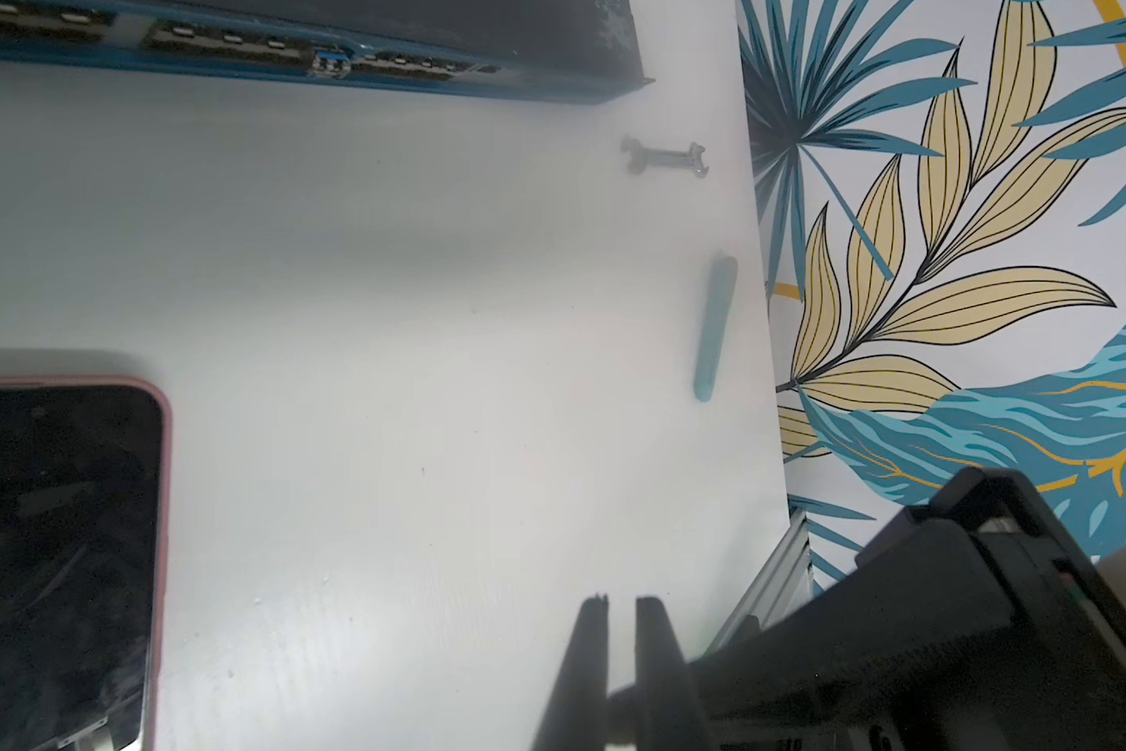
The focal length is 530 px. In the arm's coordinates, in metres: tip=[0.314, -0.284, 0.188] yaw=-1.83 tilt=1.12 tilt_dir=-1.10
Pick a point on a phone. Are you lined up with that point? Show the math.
Phone: pixel (16, 473)
Where the gripper would land if lowered vertically: (220, 519)
Gap right in the image ~ -0.053 m
Gap up in the image ~ 0.020 m
Image right, in the arm's axes = (cos(yaw), sin(yaw)) = (cos(-1.83), sin(-1.83)) = (-0.256, -0.967)
Image up, in the arm's axes = (-sin(yaw), cos(yaw)) = (0.967, -0.256)
Move = gap right * image right + gap up * image up = -0.053 * (-0.256, -0.967) + 0.020 * (0.967, -0.256) = (0.033, 0.046) m
Goal = tip + move = (0.314, -0.284) + (0.033, 0.046) = (0.347, -0.238) m
Length of the move = sqrt(0.033**2 + 0.046**2) = 0.057 m
Lined up (within 0.02 m)? 0.057 >= 0.02, so no
